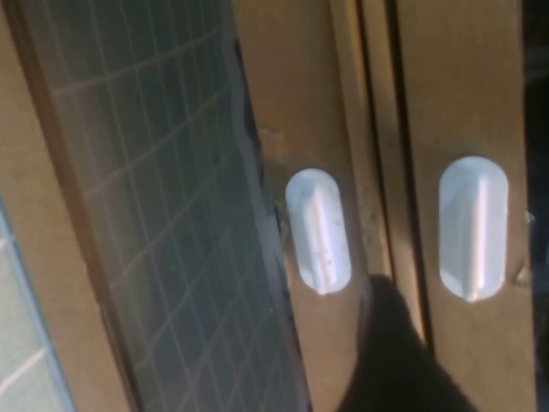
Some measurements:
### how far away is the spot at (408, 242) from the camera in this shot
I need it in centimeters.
About 15.3 centimeters

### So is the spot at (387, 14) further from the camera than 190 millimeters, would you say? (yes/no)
No

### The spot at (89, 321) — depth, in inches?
About 7.7 inches

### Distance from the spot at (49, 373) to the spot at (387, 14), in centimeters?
About 18.1 centimeters

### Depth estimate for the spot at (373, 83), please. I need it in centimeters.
About 14.1 centimeters

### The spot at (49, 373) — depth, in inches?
About 8.3 inches

